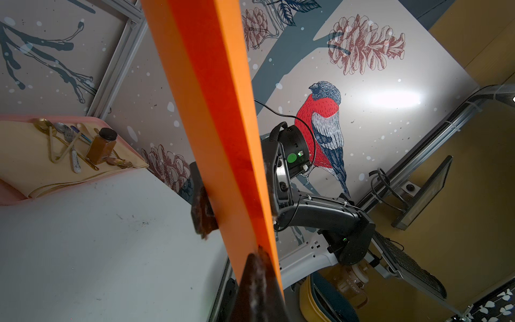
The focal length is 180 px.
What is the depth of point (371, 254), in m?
0.70
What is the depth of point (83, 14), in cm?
51.9
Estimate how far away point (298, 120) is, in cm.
66.1
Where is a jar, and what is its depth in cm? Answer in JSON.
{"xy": [104, 141], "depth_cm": 54.0}
